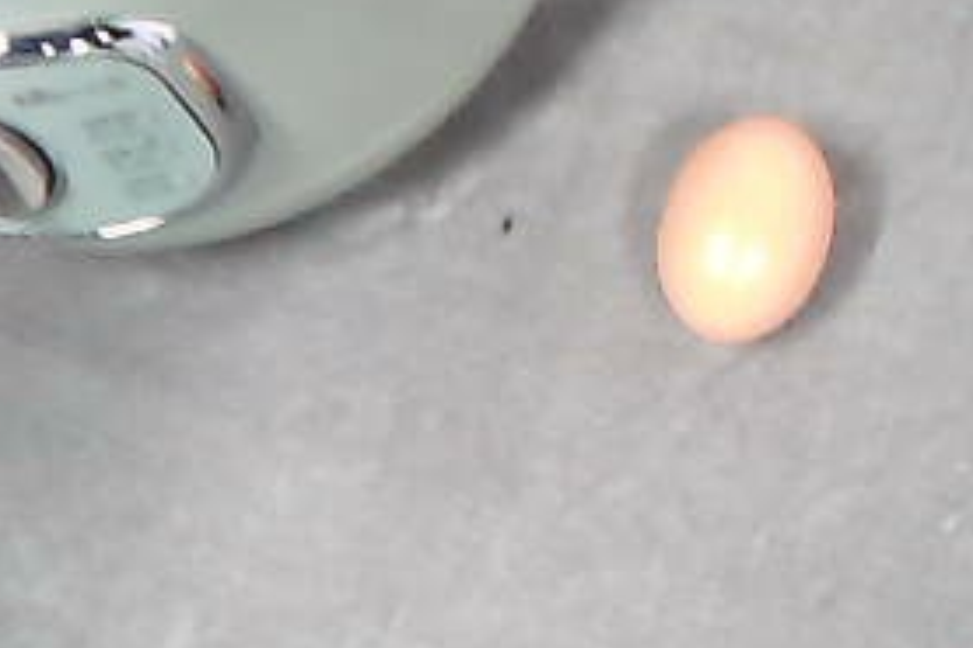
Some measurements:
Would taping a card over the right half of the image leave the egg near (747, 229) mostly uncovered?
no
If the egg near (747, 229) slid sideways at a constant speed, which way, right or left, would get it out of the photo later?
left
